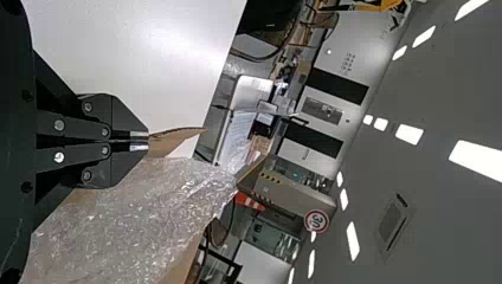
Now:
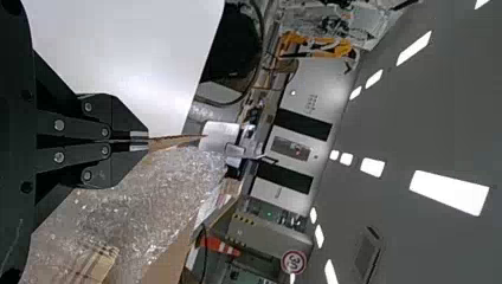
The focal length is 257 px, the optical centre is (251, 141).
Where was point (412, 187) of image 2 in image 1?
[452, 157]
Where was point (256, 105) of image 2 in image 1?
[289, 63]
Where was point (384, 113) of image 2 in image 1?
[430, 76]
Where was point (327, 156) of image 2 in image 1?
[360, 121]
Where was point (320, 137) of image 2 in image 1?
[354, 101]
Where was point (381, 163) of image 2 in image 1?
[419, 131]
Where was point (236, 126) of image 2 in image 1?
[269, 82]
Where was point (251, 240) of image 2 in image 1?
[276, 198]
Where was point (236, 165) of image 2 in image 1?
[267, 122]
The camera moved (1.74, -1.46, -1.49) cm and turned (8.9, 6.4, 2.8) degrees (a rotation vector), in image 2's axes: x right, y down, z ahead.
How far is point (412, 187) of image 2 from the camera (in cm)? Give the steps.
Match in image 1: (452, 157)
Lens distortion: small
Corrected for the turn = (452, 157) rotated by (-8.9, -6.4, -2.8) degrees = (414, 186)
Shift in x = 414 - 412 = 2 px, too small to triangulate
Depth by eye ~ 322.4 cm
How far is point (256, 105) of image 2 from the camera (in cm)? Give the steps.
Match in image 1: (289, 63)
Lens distortion: small
Corrected for the turn = (289, 63) rotated by (-8.9, -6.4, -2.8) degrees = (256, 105)
Shift in x = 256 - 256 = 0 px, too small to triangulate
Depth by eye ~ 540.2 cm
